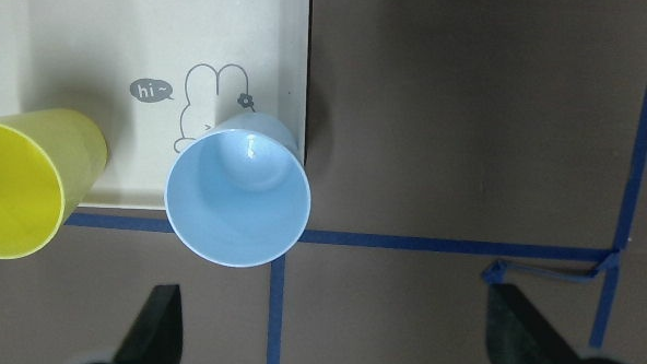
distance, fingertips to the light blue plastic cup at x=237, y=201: 17.8 cm
